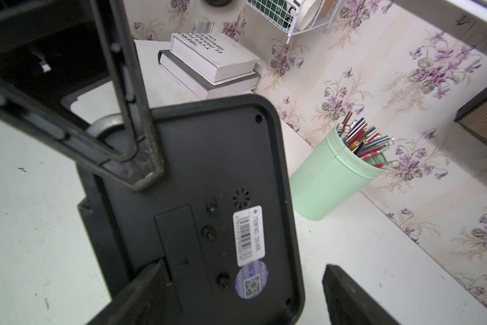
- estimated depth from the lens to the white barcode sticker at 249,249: 106 millimeters.
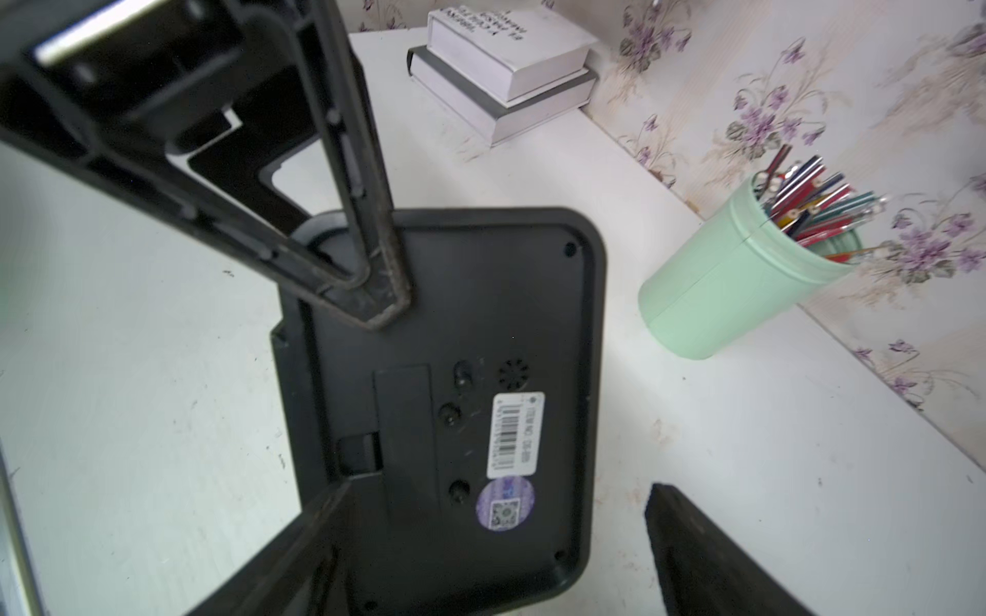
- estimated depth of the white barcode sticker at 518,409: 118 millimeters.
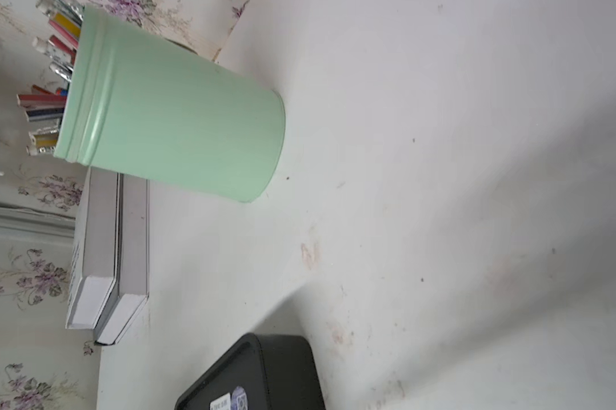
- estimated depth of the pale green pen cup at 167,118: 278 millimeters.
